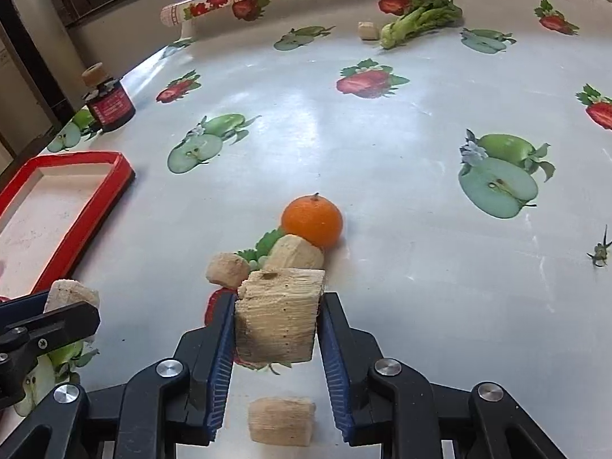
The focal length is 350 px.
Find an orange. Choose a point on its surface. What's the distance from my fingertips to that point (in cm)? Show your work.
Where the fingertips would meet: at (278, 308), depth ~ 12.9 cm
Orange: at (311, 217), depth ~ 19.2 cm
Forward = object depth - fingertip depth = 19.2 - 12.9 = 6.3 cm
Right of the fingertips ~ 1.9 cm
Down from the fingertips ~ -3.4 cm
Total distance = sqrt(forward**2 + right**2 + down**2) = sqrt(6.3**2 + 1.9**2 + (-3.4)**2) = 7.4 cm
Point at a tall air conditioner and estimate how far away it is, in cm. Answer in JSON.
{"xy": [44, 56], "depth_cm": 145.4}
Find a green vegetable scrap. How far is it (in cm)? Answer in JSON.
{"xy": [431, 12], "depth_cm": 37.4}
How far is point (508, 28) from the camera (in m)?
0.358
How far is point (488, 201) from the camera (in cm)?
19.8
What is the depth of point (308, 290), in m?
0.113
